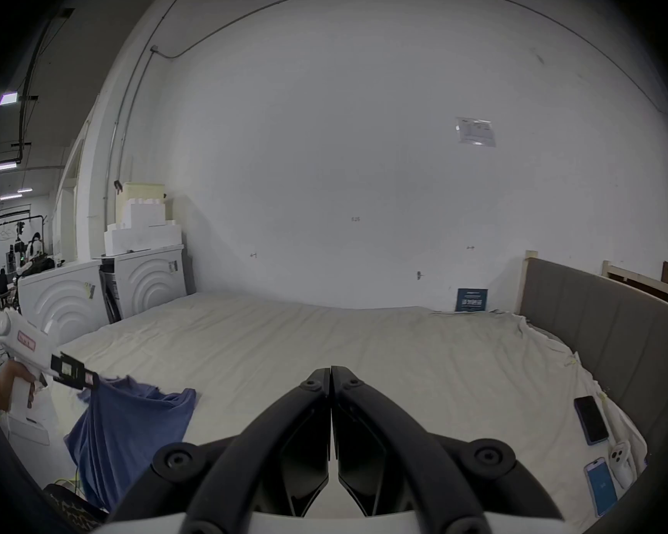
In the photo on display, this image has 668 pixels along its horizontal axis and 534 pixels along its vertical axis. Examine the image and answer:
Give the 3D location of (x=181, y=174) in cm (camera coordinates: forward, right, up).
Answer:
(141.6, -124.8, 76.6)

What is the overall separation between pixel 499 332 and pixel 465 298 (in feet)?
1.108

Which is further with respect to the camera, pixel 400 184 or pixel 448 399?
pixel 400 184

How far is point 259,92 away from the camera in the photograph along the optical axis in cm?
113.7

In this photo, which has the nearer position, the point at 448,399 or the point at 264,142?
the point at 448,399

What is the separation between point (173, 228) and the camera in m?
1.325

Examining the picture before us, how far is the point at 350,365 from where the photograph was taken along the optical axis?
1.987 ft

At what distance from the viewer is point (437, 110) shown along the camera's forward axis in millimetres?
902

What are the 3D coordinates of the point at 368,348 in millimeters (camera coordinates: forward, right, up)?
(705, 117, -276)

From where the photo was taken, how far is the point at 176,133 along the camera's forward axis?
1.384 meters

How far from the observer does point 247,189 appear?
4.159ft

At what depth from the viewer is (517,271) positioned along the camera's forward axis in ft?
3.030

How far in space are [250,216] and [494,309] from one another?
5.077 ft

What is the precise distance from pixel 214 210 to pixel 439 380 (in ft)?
5.212

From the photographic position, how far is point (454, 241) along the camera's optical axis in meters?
1.008

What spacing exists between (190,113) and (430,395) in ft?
7.814

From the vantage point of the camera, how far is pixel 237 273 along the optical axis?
54.53 inches

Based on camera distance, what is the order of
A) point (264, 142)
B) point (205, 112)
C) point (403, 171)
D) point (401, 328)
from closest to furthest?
point (401, 328), point (403, 171), point (264, 142), point (205, 112)

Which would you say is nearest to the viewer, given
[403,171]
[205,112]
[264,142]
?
[403,171]

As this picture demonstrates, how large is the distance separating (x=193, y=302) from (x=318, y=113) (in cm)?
133.7

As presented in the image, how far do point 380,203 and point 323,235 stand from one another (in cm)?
35.0

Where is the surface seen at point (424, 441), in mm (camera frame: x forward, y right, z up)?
(47, 27, -51)

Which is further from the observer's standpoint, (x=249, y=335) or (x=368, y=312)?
(x=368, y=312)
